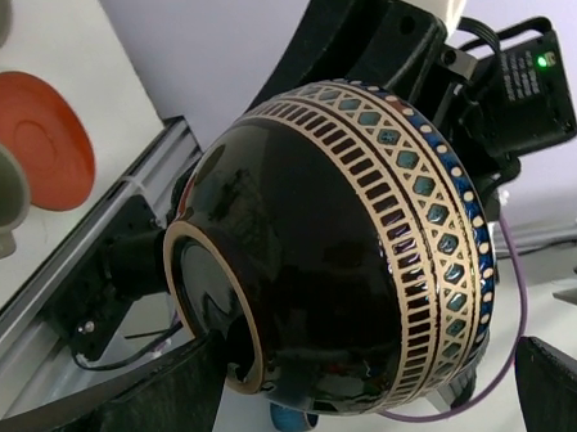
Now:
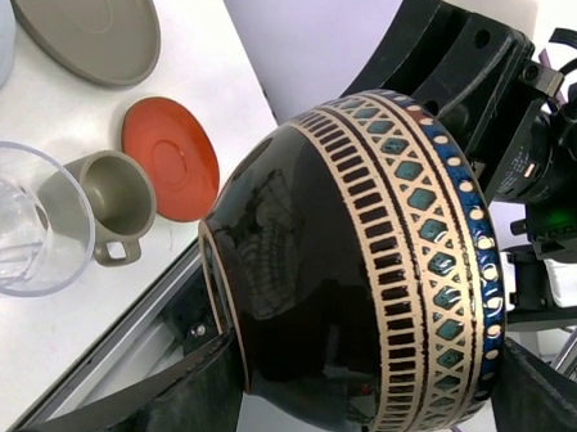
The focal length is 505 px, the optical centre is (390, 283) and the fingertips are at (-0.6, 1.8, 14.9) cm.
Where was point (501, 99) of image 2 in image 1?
[424, 82]
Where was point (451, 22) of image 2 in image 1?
[367, 6]
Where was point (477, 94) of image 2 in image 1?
[406, 78]
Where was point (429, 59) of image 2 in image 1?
[354, 43]
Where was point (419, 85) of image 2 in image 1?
[349, 69]
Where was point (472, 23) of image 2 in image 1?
[395, 9]
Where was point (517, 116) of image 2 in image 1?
[437, 98]
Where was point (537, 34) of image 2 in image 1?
[449, 20]
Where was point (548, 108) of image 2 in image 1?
[457, 90]
